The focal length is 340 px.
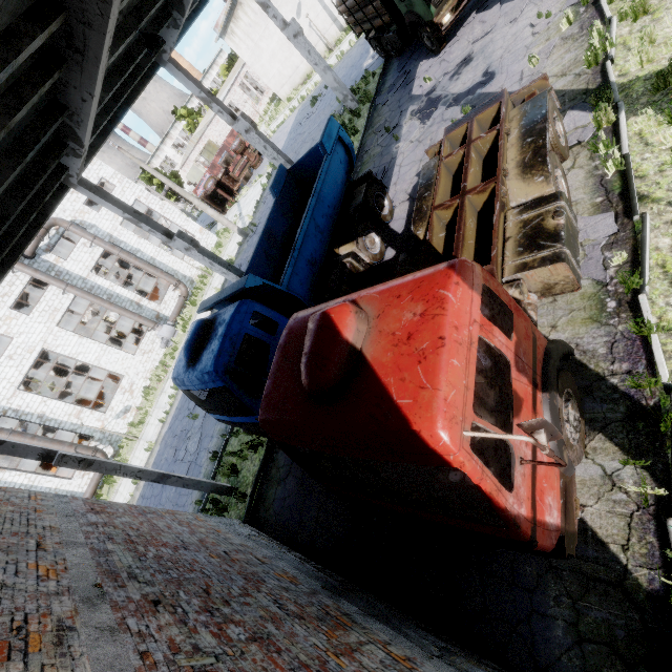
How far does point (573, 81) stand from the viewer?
794 centimetres

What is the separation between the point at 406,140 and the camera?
1273cm

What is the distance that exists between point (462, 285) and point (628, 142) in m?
6.37

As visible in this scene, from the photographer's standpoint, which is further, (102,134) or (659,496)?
(102,134)

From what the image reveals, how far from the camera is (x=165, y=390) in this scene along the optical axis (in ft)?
71.5

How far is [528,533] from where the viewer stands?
2934mm

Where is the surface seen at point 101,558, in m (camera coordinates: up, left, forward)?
(-3.05, 3.22, 4.61)

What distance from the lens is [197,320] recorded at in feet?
24.6

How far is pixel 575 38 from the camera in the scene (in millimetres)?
8516

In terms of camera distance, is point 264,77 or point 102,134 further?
point 264,77

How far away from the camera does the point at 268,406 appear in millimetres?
4277

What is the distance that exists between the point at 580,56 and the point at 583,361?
8001mm

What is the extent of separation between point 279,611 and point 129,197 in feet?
103

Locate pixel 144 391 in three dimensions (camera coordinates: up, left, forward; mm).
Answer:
(-4027, 13999, 24547)

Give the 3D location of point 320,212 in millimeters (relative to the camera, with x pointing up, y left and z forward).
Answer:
(3299, 407, 8984)

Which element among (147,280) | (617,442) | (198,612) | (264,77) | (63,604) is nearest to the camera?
(63,604)

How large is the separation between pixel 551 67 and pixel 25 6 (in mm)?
11030

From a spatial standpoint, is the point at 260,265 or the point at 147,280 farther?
the point at 147,280

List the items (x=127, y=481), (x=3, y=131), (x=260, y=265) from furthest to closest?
(x=127, y=481), (x=260, y=265), (x=3, y=131)

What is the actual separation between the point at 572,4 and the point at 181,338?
2564 centimetres

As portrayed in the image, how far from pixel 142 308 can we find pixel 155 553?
2528 cm

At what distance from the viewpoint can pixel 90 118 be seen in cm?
735

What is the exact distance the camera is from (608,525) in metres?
4.27
